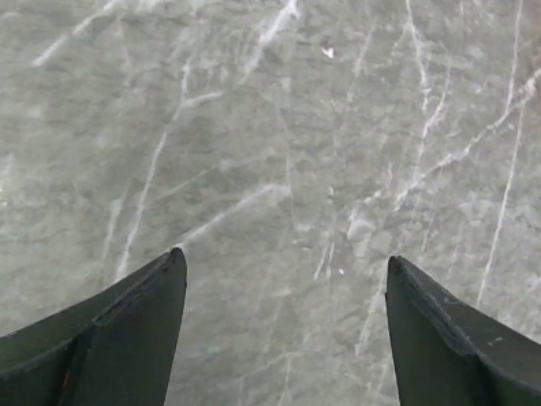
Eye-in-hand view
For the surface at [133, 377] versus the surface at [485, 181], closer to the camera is the surface at [133, 377].
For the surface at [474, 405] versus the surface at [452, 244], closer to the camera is the surface at [474, 405].
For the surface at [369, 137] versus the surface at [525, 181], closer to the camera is the surface at [369, 137].
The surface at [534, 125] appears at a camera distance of 49 cm.
